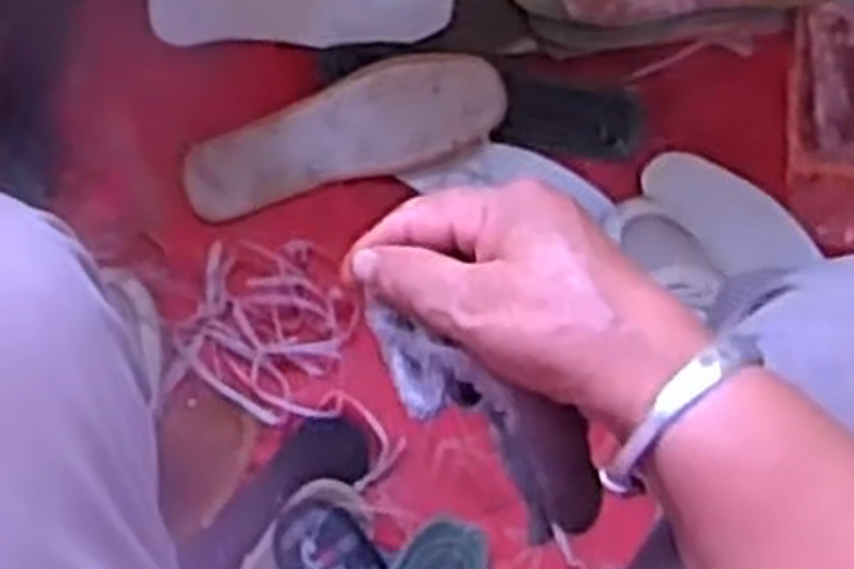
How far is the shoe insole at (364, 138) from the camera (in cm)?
93.0
